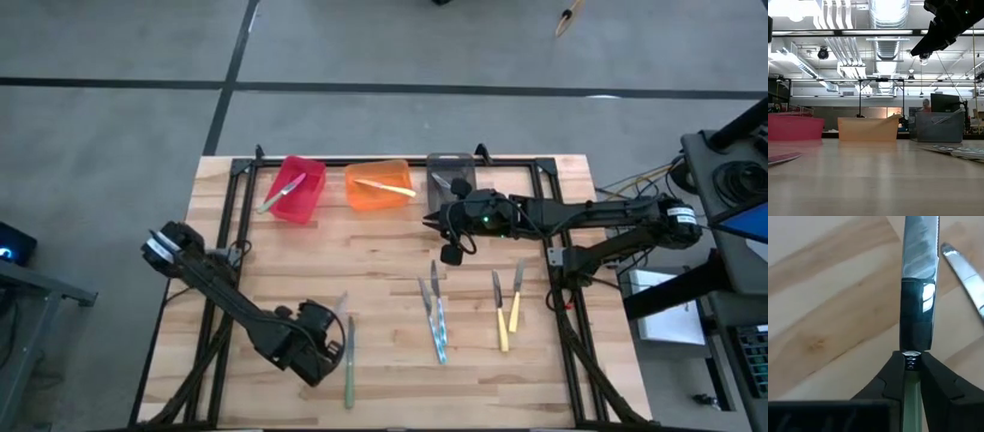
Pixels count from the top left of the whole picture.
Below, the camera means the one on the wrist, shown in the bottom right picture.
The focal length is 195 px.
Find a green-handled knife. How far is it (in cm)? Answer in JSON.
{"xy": [916, 282], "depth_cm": 9.5}
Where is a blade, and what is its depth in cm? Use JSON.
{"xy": [917, 252], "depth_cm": 9.5}
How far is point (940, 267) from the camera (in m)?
0.150
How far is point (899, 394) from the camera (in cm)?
6.2
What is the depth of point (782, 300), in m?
0.145
